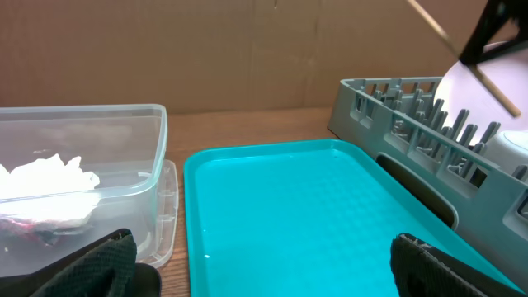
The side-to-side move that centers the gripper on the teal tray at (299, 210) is 4.6 centimetres to the right.
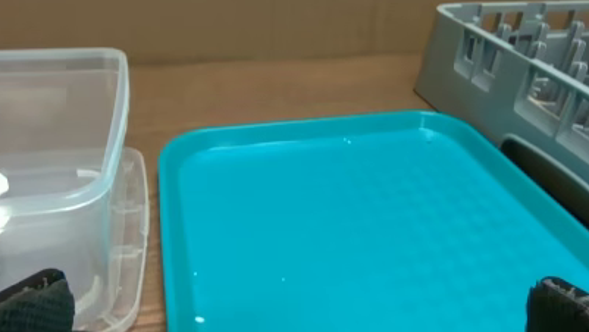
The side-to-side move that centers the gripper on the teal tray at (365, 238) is 4.6 centimetres to the right.
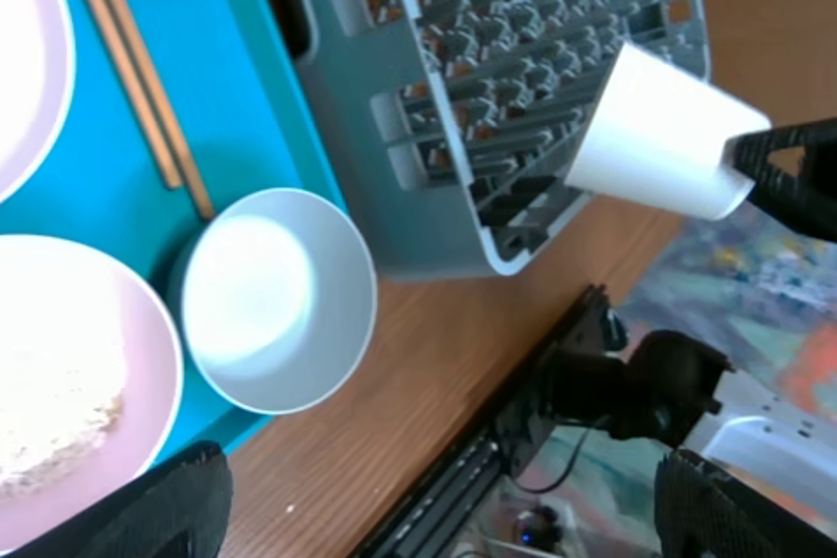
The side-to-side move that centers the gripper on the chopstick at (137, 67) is 15.5 centimetres to the left.
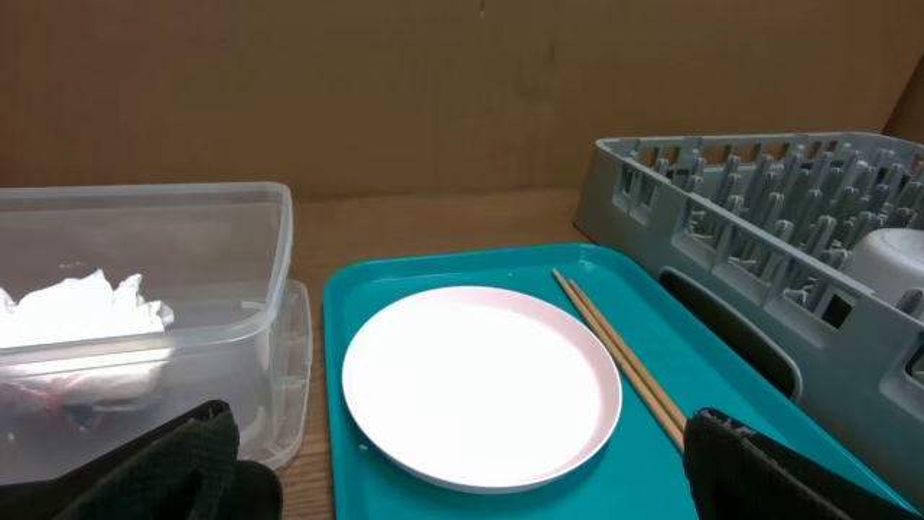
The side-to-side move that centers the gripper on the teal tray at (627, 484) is 9.6 centimetres to the right.
